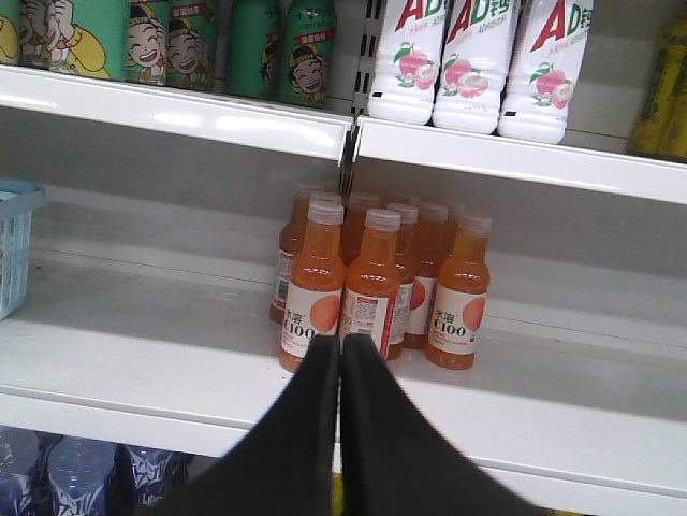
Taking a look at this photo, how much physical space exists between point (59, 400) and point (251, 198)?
1.288 feet

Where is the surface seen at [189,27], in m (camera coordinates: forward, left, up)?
(0.620, 0.176, 0.246)

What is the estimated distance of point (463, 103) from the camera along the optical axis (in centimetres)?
50.0

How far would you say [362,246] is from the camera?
23.94 inches

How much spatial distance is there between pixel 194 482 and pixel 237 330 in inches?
25.66

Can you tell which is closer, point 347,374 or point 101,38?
point 347,374

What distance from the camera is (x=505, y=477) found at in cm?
50.5

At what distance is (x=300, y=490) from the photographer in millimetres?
62

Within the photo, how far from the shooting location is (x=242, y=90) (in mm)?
704

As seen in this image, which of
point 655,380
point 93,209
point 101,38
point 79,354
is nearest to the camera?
point 101,38

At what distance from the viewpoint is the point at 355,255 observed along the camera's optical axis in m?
0.629

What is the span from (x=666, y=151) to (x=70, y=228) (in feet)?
2.760

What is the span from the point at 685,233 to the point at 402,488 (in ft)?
2.895

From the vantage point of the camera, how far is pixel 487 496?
0.062 metres

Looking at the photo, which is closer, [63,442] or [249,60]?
[63,442]

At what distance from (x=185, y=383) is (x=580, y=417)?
0.444 meters

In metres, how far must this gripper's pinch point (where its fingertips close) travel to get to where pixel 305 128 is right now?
0.336

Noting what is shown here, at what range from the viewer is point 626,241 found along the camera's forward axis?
0.800m

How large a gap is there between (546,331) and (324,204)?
1.493ft

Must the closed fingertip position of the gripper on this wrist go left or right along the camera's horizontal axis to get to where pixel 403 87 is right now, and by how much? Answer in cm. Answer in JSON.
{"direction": "right", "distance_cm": 5.7}

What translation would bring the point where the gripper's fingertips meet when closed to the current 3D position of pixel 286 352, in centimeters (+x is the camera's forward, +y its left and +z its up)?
(49.7, 6.4, -9.9)

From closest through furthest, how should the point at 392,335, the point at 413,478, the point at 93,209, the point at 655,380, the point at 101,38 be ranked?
the point at 413,478
the point at 101,38
the point at 392,335
the point at 655,380
the point at 93,209

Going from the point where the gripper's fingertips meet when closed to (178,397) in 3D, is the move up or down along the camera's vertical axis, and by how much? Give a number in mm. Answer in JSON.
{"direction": "down", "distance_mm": 127}

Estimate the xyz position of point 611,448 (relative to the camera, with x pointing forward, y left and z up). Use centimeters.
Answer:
(56.5, -28.3, -21.8)

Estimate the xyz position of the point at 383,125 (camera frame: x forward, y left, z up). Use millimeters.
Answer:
(425, -33, 92)

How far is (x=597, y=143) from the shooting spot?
0.761 m

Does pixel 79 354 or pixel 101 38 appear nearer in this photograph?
pixel 101 38
